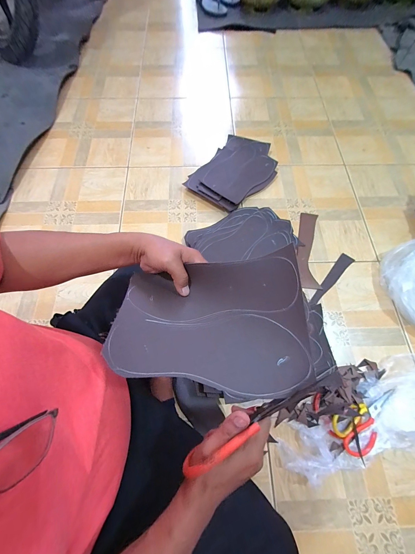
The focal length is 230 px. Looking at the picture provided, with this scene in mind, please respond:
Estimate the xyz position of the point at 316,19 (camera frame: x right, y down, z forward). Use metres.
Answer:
(0.592, -1.398, 1.248)

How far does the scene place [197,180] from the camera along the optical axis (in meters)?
0.777

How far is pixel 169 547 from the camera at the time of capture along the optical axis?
0.243 metres

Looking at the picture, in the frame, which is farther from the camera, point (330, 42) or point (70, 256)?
point (330, 42)

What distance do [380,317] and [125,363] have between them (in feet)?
2.236

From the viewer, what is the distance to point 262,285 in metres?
0.312

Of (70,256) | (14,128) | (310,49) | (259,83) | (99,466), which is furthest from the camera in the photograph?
(310,49)

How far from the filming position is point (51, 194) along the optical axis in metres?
0.785

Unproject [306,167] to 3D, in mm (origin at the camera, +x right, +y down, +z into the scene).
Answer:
(362, -402, 843)

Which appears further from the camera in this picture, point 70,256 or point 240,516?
point 240,516

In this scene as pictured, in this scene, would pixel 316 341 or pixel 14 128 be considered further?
pixel 14 128

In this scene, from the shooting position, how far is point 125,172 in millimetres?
828

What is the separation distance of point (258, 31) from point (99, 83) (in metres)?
0.893

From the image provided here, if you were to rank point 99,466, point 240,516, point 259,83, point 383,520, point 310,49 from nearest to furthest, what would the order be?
point 99,466
point 240,516
point 383,520
point 259,83
point 310,49

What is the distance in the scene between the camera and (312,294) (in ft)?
2.157

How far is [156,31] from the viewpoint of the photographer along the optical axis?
115.6 centimetres

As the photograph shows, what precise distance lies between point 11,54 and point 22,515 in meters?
1.620

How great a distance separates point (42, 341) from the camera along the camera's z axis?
0.260m

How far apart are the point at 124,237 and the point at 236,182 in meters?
0.556

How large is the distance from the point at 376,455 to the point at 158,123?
1.232m

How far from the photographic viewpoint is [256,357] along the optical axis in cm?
29.1

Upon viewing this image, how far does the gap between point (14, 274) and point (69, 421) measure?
0.697 feet

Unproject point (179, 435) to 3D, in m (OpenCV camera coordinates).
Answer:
(-0.051, 0.289, 0.418)
